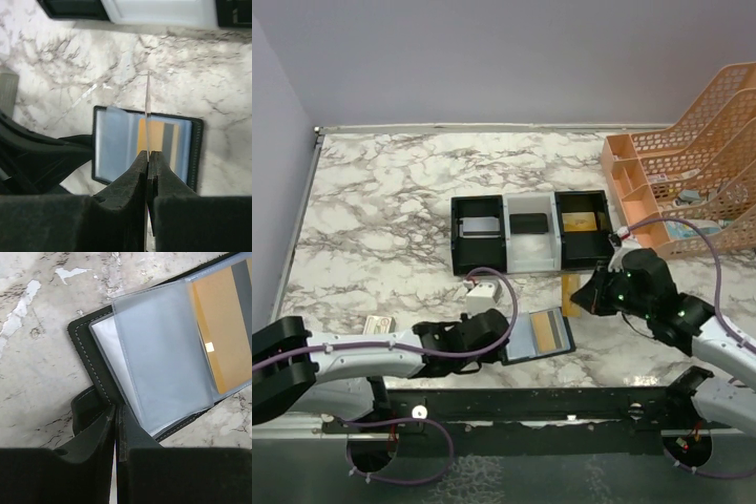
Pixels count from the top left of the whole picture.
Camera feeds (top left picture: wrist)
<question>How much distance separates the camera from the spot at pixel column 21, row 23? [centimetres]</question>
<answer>43.6 cm</answer>
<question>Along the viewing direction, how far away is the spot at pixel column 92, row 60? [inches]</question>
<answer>12.7 in</answer>
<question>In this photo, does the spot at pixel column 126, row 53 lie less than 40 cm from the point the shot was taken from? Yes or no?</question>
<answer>Yes</answer>
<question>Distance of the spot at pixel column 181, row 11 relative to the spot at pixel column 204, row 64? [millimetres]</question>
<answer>55 mm</answer>
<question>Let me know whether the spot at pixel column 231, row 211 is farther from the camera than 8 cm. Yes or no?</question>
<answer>No</answer>
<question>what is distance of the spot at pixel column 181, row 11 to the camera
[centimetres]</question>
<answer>18.8 cm</answer>
